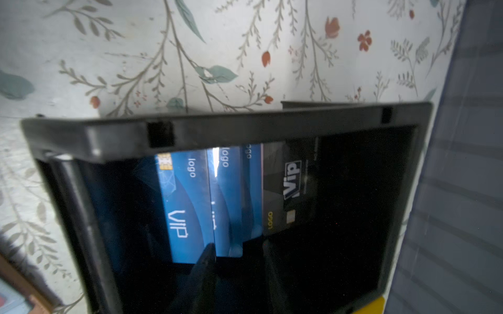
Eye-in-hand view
In this picture, the dark card @ (291, 187) is positioned, with respect to the blue credit cards @ (185, 206), to the right.
Gripper direction (vertical, image) to get away from the blue credit cards @ (185, 206): down.
